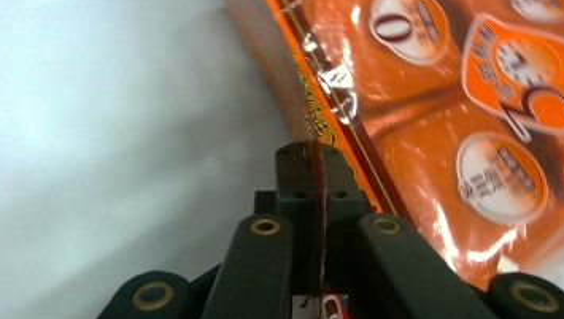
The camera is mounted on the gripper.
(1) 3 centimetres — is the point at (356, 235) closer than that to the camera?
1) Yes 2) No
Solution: 2
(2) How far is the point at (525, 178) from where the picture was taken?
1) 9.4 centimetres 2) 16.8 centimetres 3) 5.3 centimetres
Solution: 2
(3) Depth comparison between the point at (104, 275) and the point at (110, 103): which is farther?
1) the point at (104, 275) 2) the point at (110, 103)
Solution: 2
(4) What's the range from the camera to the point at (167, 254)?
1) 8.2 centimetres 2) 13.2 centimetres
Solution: 2
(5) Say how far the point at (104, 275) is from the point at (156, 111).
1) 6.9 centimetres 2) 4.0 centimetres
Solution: 1
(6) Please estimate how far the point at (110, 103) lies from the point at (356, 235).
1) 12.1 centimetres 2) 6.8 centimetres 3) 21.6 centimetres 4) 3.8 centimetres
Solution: 1
